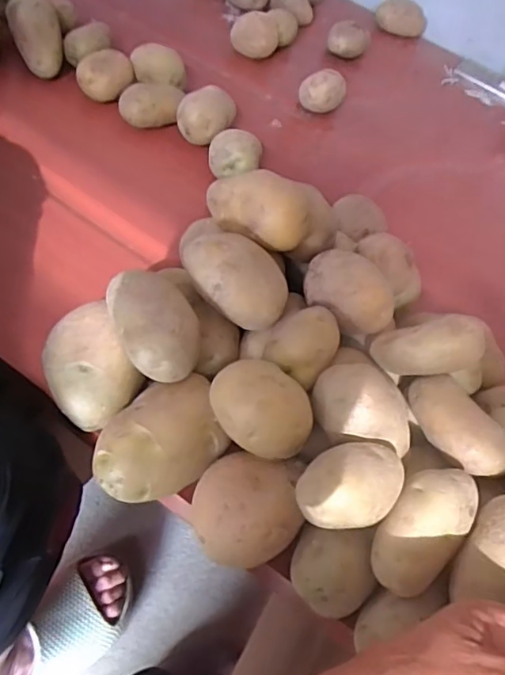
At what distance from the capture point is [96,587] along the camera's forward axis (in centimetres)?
63.9

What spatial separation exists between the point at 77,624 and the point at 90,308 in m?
0.425

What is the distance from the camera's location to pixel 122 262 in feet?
1.524

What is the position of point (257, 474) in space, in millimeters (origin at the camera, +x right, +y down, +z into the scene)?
(3, 77, 321)

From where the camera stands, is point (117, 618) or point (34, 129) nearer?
point (34, 129)

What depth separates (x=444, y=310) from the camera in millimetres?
505

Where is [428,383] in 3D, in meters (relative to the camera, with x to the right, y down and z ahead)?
(0.112, 0.030, 0.359)

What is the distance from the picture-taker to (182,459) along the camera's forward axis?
1.049 ft

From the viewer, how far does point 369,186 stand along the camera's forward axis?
0.585 m

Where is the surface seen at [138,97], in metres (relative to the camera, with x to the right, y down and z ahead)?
(-0.109, -0.230, 0.538)

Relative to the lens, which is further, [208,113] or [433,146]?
[433,146]

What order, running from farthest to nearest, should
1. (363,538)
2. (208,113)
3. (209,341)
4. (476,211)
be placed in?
1. (476,211)
2. (208,113)
3. (209,341)
4. (363,538)

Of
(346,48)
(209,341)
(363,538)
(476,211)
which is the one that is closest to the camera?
(363,538)

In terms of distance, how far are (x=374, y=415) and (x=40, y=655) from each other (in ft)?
1.563

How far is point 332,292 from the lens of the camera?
0.376 meters

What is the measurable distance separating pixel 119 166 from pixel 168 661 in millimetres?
541

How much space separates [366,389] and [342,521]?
0.076m

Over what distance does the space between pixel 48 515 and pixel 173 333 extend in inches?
5.80

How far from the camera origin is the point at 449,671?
207 mm

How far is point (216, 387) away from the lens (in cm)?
32.0

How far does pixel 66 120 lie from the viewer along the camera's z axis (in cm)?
54.9

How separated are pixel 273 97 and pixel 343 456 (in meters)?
0.485

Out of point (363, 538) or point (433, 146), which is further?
point (433, 146)
